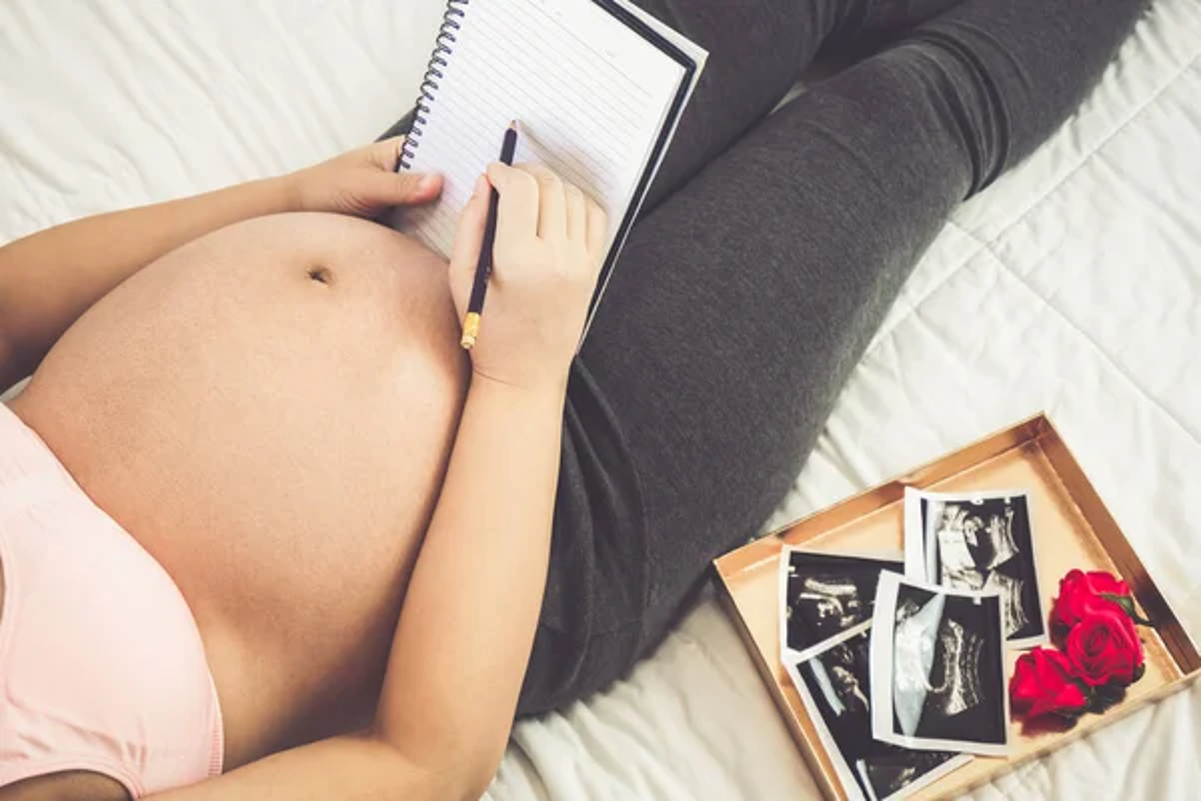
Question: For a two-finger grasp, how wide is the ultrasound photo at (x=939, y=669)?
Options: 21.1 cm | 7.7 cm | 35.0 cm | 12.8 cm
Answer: 7.7 cm

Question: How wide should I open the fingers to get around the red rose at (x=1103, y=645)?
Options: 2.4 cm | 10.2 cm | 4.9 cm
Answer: 4.9 cm

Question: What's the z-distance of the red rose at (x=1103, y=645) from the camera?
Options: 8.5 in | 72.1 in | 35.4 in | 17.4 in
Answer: 35.4 in

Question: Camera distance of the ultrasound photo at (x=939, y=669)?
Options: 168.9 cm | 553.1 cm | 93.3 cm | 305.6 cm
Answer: 93.3 cm

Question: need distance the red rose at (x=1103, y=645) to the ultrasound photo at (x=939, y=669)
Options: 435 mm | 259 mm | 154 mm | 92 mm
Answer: 92 mm

